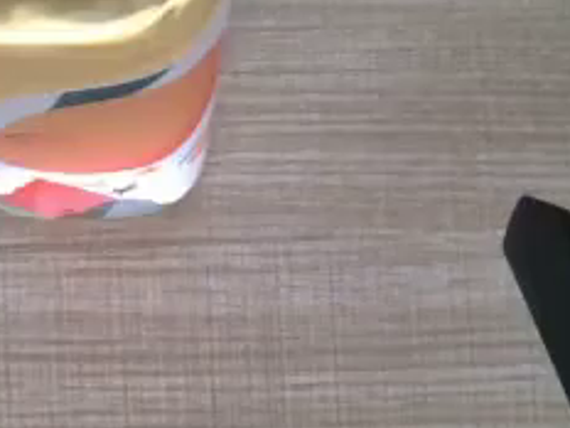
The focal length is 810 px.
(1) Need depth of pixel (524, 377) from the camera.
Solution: 22.7 cm.
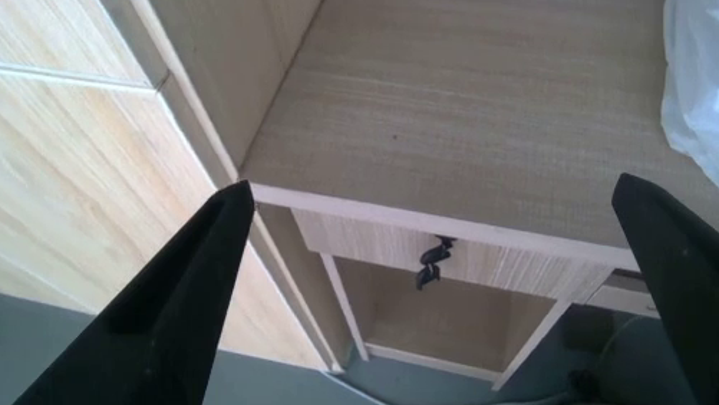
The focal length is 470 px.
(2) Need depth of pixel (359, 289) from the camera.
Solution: 71.4 cm.
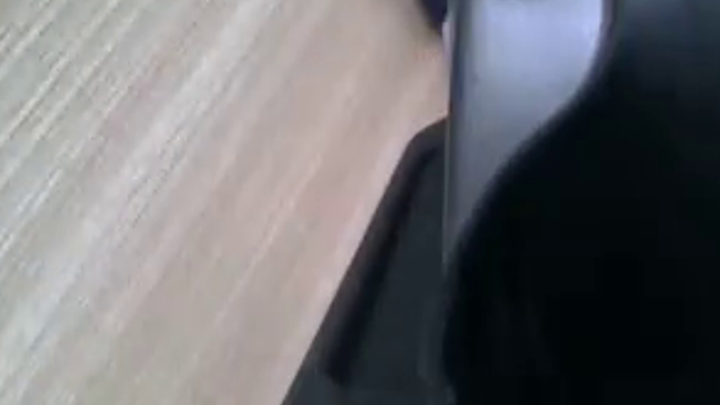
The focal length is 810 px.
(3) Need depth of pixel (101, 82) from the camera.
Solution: 26.6 cm.
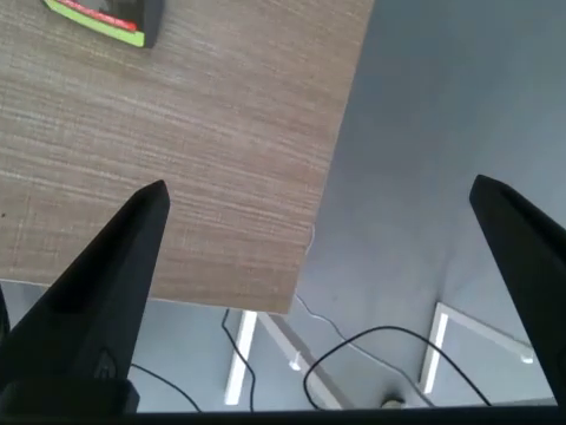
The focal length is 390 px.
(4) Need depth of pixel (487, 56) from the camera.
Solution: 121.5 cm.
